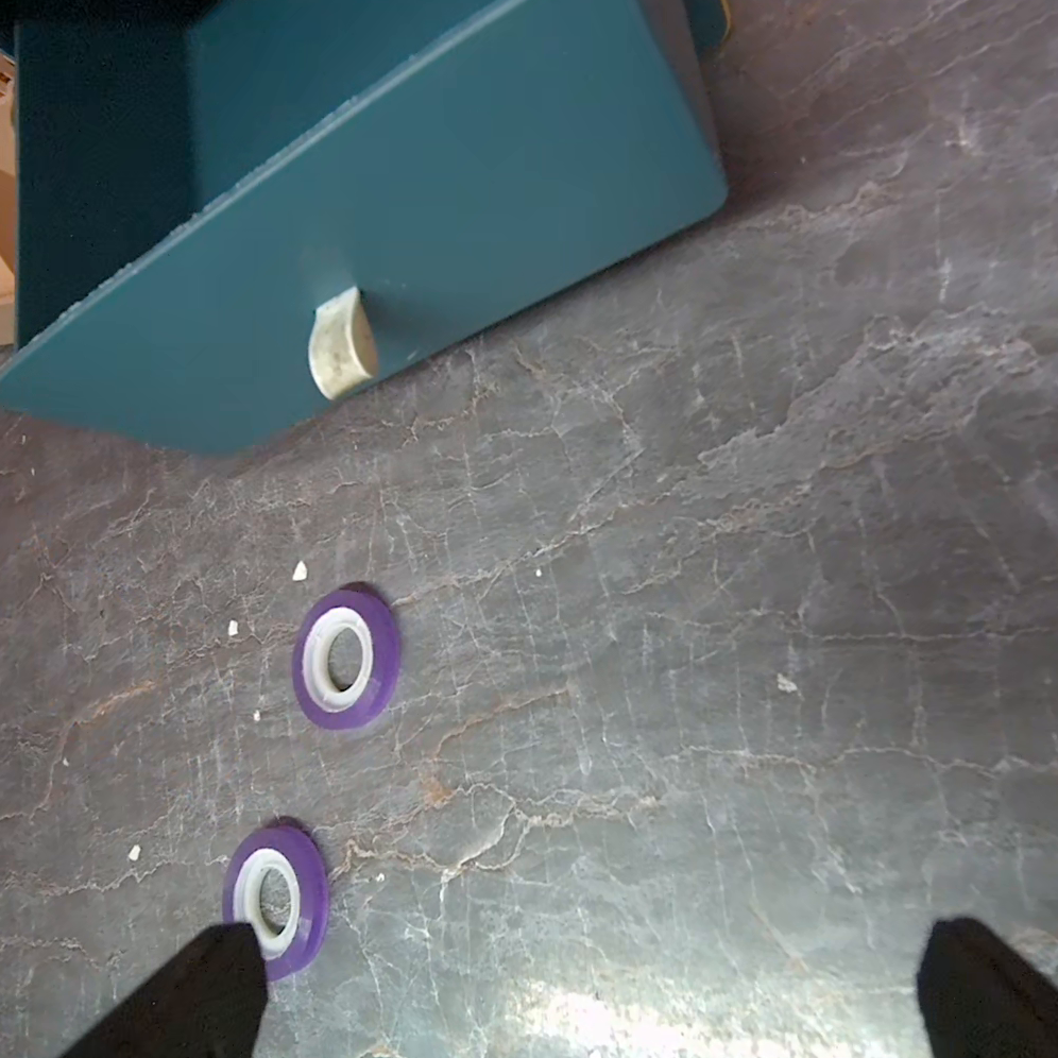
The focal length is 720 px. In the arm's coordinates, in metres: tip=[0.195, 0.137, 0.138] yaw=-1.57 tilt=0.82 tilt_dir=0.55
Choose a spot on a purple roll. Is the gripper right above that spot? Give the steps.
Purple roll: pixel (348, 610)
Going straight down, the gripper lands at: (804, 838)
Error right in the picture ≈ -0.177 m
Error up in the picture ≈ 0.072 m
Picture right, in the arm's axes = (cos(yaw), sin(yaw)) = (cos(-1.57), sin(-1.57)) = (0.001, -1.000)
Picture up, in the arm's axes = (-sin(yaw), cos(yaw)) = (1.000, 0.001)
Move = error right × picture right + error up × picture up = -0.177 × (0.001, -1.000) + 0.072 × (1.000, 0.001) = (0.072, 0.177) m
New position = tip + move = (0.195, 0.137) + (0.072, 0.177) = (0.267, 0.314) m
Distance to move = √(0.072² + 0.177²) = 0.191 m
Lined up (within 0.02 m)? 0.191 ≥ 0.02, so no
